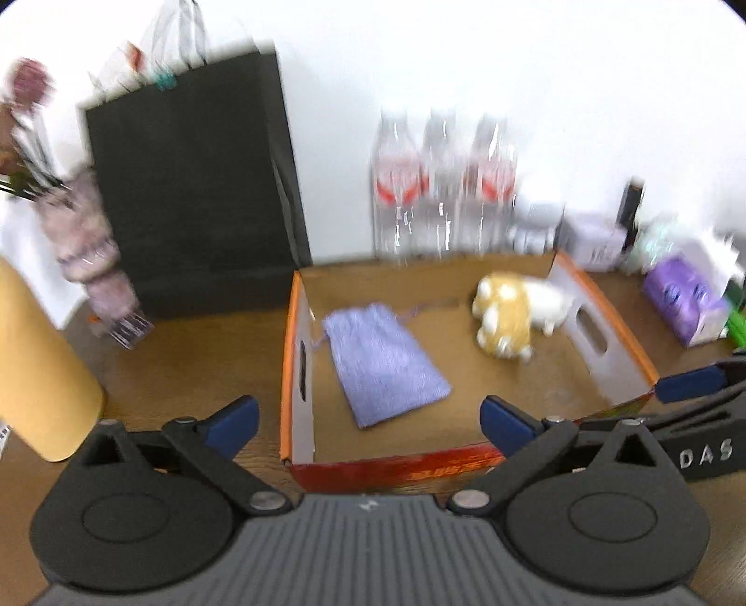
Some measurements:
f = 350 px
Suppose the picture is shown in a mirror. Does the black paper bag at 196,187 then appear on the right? yes
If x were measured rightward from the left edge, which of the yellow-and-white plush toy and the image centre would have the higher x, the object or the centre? the object
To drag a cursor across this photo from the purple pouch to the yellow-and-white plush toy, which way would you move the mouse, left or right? right
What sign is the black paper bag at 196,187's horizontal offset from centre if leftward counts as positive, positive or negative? positive
